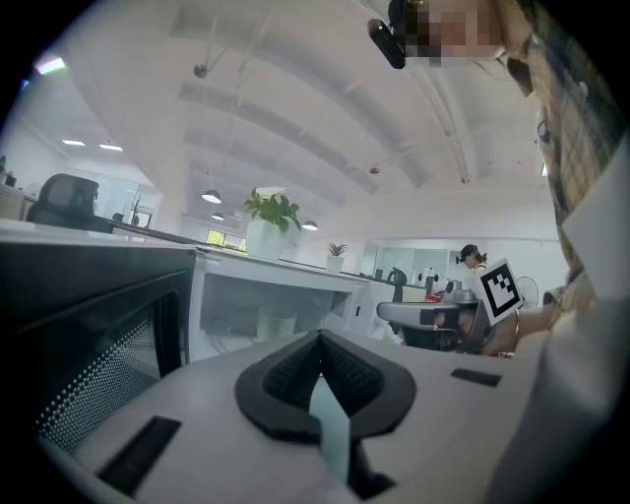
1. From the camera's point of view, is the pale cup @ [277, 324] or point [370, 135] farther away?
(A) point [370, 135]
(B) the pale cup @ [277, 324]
(A) point [370, 135]
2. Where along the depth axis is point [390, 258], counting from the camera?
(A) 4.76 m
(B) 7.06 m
(A) 4.76 m
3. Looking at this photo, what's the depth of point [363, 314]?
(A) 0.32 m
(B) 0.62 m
(A) 0.32 m
